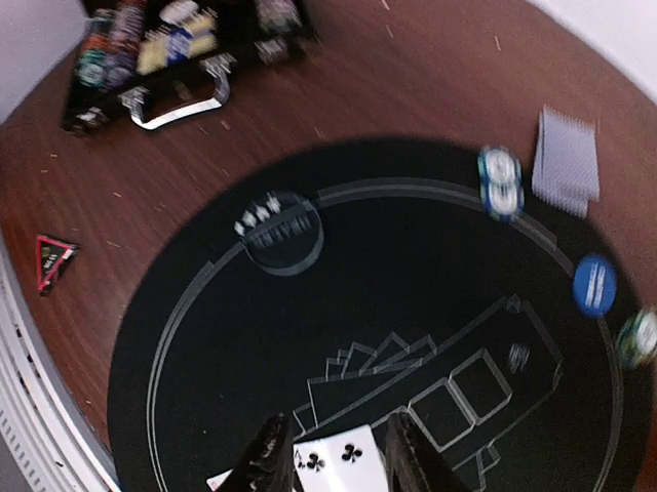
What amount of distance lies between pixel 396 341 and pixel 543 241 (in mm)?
145

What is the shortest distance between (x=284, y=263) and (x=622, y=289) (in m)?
0.292

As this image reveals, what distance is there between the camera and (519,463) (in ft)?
0.663

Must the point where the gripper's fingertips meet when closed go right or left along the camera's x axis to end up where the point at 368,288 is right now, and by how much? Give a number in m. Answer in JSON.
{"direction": "right", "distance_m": 0.023}

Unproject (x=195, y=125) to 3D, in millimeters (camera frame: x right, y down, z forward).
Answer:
(-133, -113, 305)

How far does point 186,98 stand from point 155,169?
0.084 m

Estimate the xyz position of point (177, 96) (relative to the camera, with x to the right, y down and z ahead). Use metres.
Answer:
(-0.164, -0.154, 0.319)

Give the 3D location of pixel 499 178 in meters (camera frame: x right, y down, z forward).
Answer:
(0.137, -0.053, 0.261)

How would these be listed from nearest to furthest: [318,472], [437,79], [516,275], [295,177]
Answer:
[318,472]
[516,275]
[295,177]
[437,79]

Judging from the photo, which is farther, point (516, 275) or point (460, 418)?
point (516, 275)

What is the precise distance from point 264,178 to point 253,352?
0.453 feet

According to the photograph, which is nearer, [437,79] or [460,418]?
[460,418]

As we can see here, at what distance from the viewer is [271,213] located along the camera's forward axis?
0.885 feet

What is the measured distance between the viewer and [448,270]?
24.9cm

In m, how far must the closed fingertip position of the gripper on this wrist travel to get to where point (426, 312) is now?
0.163

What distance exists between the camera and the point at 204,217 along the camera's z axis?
274mm

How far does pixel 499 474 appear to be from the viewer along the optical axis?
0.202 m

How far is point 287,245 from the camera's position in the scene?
0.856 ft

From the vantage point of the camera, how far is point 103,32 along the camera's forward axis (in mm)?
320

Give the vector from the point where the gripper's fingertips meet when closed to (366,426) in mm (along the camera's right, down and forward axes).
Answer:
(22, 75, 130)

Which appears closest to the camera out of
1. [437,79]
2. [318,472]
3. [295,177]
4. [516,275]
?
[318,472]

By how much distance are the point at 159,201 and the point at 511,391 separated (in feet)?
1.083

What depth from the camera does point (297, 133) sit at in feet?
0.960

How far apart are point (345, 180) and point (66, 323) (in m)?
0.294

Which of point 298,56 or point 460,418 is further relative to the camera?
point 298,56

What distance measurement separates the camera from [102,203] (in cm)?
29.1

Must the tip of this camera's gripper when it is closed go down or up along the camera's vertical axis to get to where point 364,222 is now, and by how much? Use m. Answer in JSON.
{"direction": "up", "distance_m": 0.070}
